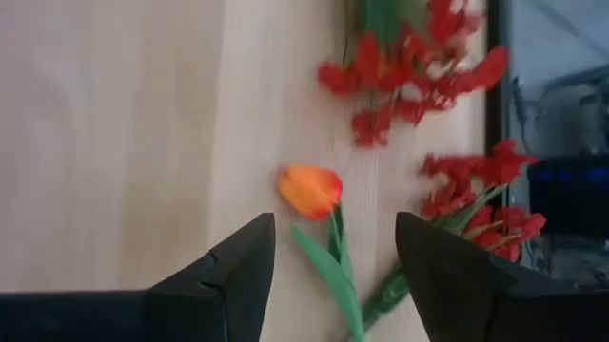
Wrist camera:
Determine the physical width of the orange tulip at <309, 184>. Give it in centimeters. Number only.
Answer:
4.3
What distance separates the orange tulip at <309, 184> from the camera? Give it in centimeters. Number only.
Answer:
19.9
